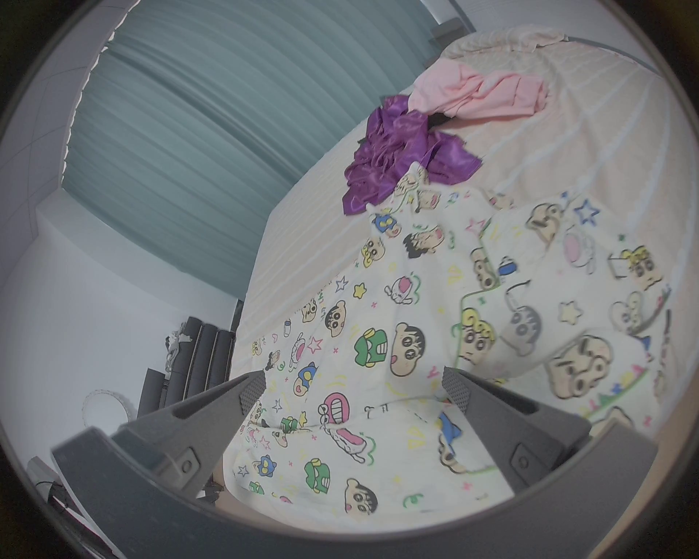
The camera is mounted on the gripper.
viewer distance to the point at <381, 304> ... 24 centimeters
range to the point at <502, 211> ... 16 centimeters
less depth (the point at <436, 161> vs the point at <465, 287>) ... The point at <465, 287>
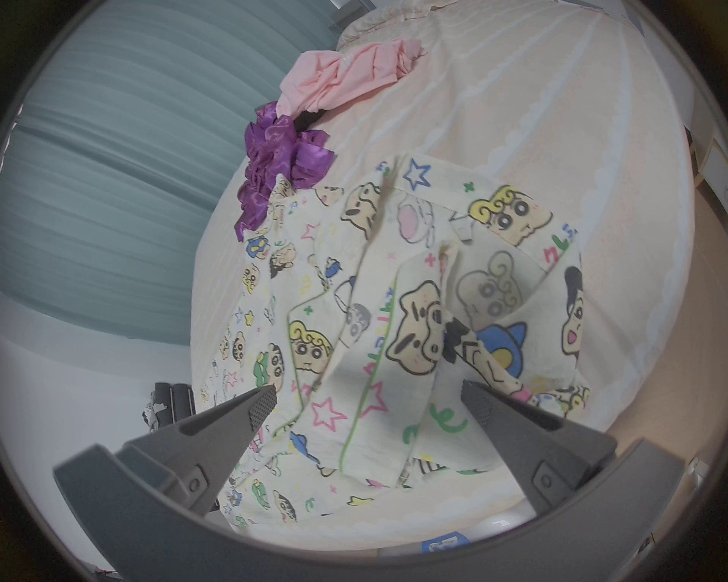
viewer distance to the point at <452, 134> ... 14 centimeters
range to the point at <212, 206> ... 114 centimeters
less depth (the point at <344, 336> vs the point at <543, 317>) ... The point at <543, 317>
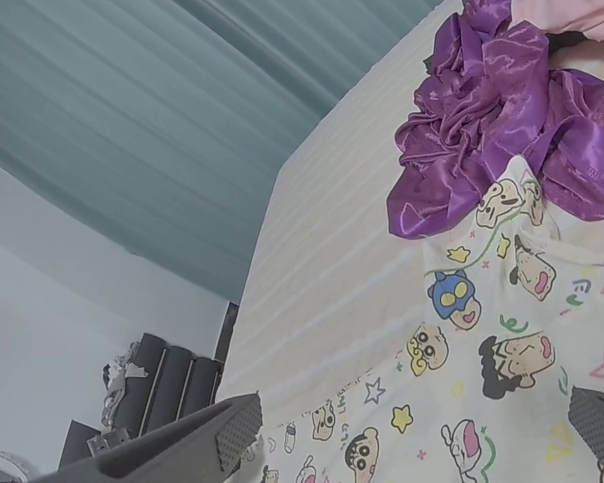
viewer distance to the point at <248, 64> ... 139 centimeters
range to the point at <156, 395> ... 184 centimeters
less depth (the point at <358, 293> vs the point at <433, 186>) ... The point at <433, 186>
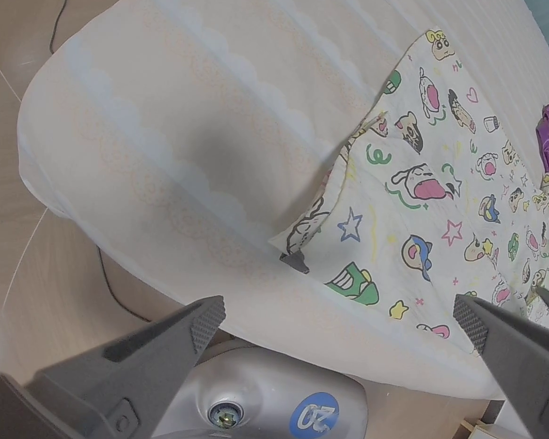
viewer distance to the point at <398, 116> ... 19 centimeters
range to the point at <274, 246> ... 16 centimeters
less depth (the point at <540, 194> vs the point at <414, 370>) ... The point at <414, 370>
